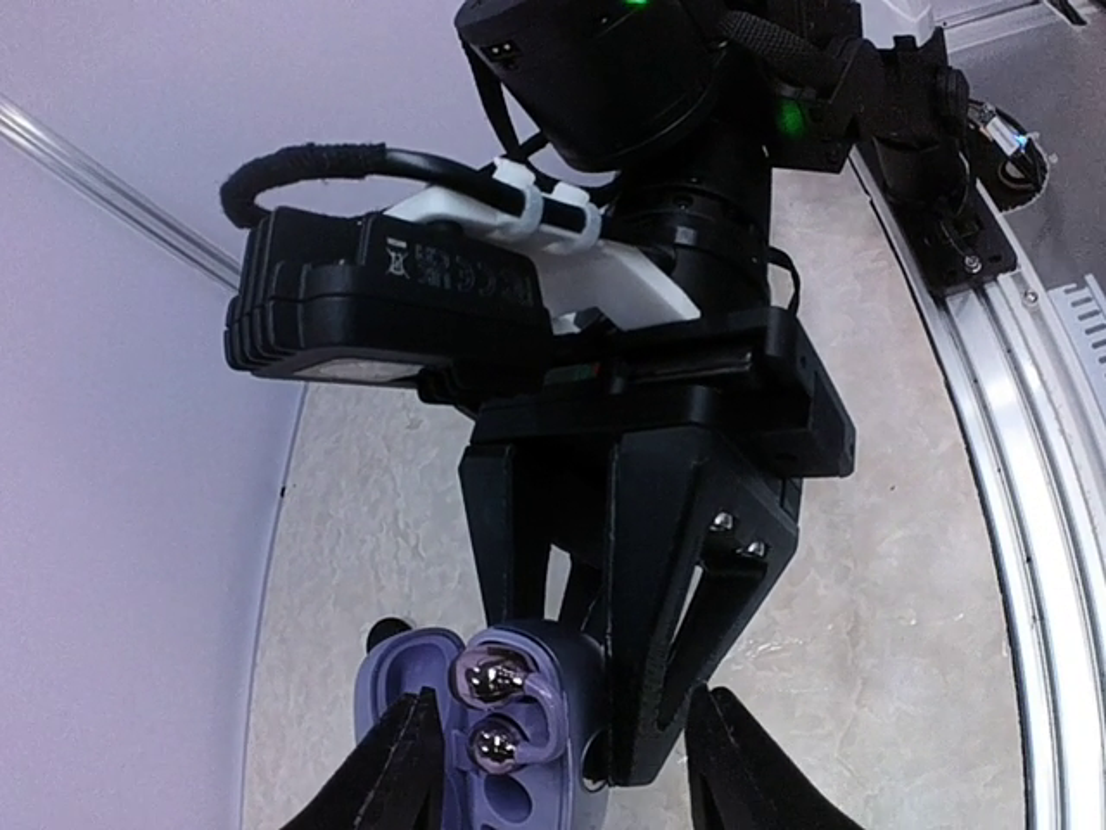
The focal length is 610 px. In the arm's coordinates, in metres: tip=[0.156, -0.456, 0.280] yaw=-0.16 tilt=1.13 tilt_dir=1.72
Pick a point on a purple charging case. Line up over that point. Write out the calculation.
Purple charging case: at (527, 787)
Spot straight below the gripper: (638, 724)
Gap right in the picture ≈ -0.021 m
Gap up in the picture ≈ -0.013 m
Picture right, in the arm's axes = (cos(yaw), sin(yaw)) = (cos(-0.16), sin(-0.16)) = (0.987, -0.159)
Picture up, in the arm's axes = (-sin(yaw), cos(yaw)) = (0.159, 0.987)
Move = gap right × picture right + gap up × picture up = -0.021 × (0.987, -0.159) + (-0.013) × (0.159, 0.987) = (-0.023, -0.009) m
Goal = tip + move = (0.156, -0.456) + (-0.023, -0.009) = (0.133, -0.465) m
Length of the move = √((-0.023)² + (-0.009)²) = 0.025 m
Lined up before the move (within 0.02 m)? 0.025 ≥ 0.02, so no
